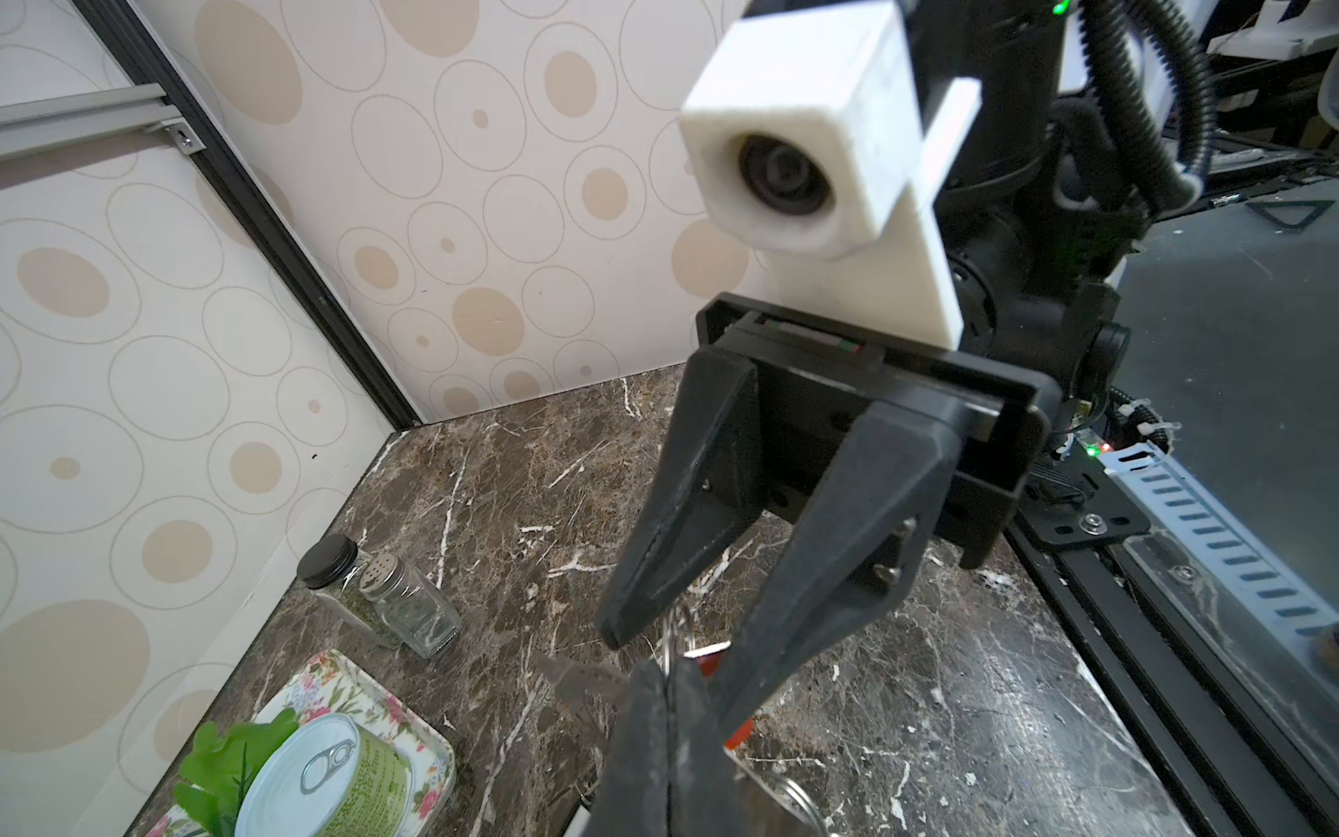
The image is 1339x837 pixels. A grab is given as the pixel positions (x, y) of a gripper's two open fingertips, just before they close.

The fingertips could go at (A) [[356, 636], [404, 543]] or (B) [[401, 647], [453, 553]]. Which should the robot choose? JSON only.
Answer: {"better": "A", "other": "misses"}

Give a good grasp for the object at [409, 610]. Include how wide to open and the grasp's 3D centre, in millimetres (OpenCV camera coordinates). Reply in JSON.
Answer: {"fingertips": [[338, 631], [393, 536]], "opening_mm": 83, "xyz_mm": [-247, 125, 390]}

